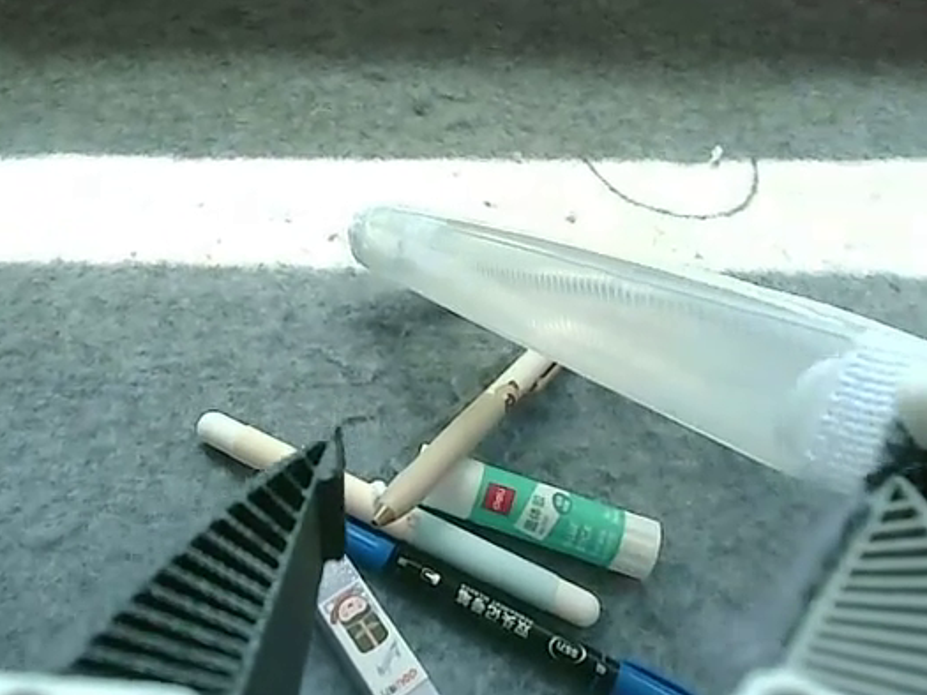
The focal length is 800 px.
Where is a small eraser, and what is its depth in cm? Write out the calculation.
Position in the image: (378, 646)
Opposite edges: (347, 668), (399, 634)
Apparent size = √((399 − 347)² + (668 − 634)²) = 62 px
Physical size ≈ 1.7 cm
Depth = focal length × physical size / apparent size = 800 × 1.7 / 62 = 21.9 cm
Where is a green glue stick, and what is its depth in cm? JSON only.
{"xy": [555, 519], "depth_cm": 25.3}
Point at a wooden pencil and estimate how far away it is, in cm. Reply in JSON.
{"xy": [465, 429], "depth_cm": 25.9}
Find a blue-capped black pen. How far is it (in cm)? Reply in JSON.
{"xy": [530, 627], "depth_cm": 23.8}
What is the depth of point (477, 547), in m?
0.25
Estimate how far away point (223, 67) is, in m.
0.40
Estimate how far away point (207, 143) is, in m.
0.37
